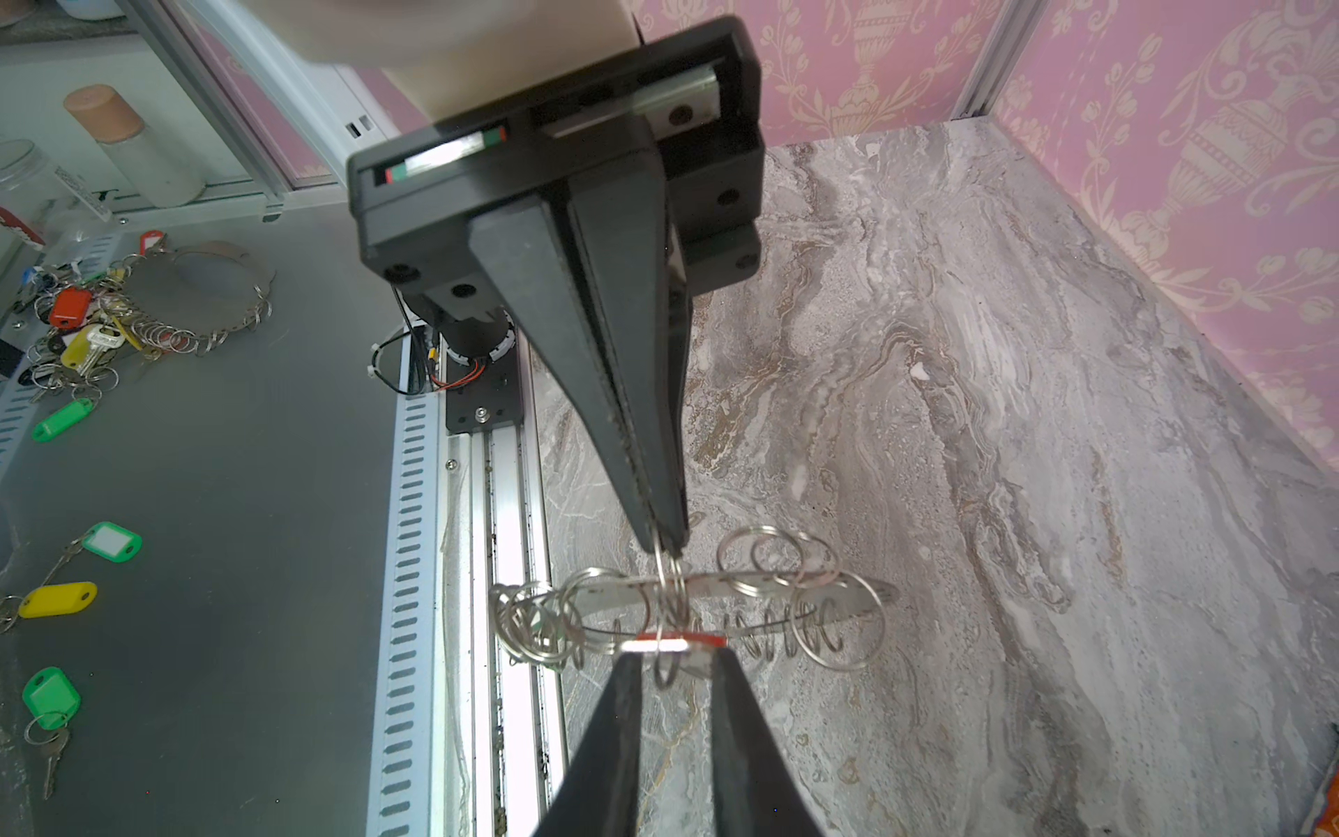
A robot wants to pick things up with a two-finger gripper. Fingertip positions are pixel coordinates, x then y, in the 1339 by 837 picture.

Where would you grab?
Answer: [[787, 624], [796, 560]]

